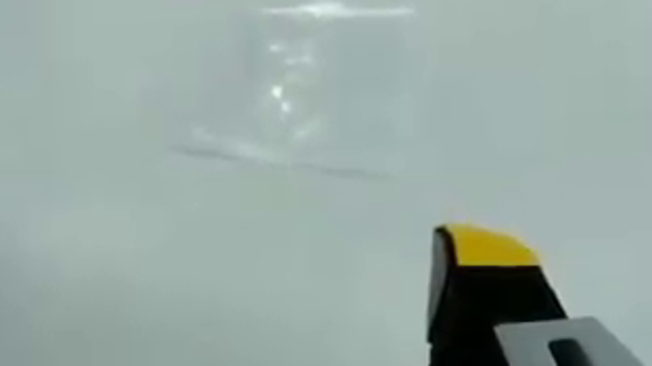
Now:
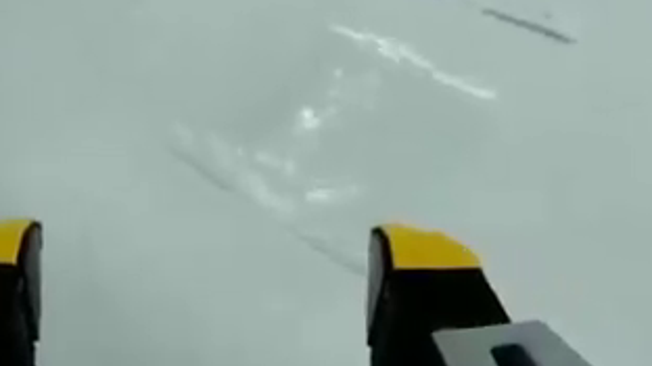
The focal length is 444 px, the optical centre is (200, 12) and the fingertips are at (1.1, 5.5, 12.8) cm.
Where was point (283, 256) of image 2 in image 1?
[296, 190]
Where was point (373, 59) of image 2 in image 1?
[308, 25]
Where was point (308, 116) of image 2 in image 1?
[271, 86]
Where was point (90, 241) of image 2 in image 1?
[121, 244]
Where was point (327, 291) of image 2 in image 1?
[345, 203]
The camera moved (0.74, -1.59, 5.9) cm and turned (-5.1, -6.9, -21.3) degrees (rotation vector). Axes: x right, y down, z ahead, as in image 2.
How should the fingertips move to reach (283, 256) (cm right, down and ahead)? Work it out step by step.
Match in image 1: (296, 190)
Lens distortion: too large to triangulate
Depth by eye ~ 20.2 cm
Right of the camera ~ 4.3 cm
Down from the camera ~ 12.6 cm
From the fingertips = (right, down, depth) - fingertips = (4.3, 12.6, 20.2) - (1.1, 5.5, 12.8) = (3.2, 7.1, 7.4) cm
Is that point where the fingertips would close? no
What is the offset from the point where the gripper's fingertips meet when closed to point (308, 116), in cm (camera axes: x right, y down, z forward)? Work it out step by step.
Match in image 1: (271, 86)
Lens distortion: small
Corrected for the turn = (271, 86) rotated by (5.1, 6.9, 21.3) degrees = (299, 79)
Shift in y = 79 - 116 = -37 px
Pixels from centre = 79 - 12 = 67 px
Depth = (focal length * move down - pixels from centre * move ahead) / shift = (444 * (-1.59) - 67 * 5.9) / (-37) = (-705.96 - 395.3) / (-37) = -1101.26 / (-37) = 29.8 cm
Right of the camera ~ 7.5 cm
Down from the camera ~ 7.2 cm
From the fingertips = (right, down, depth) - fingertips = (7.5, 7.2, 29.8) - (1.1, 5.5, 12.8) = (6.4, 1.7, 17.0) cm
Is that point where the fingertips would close? no
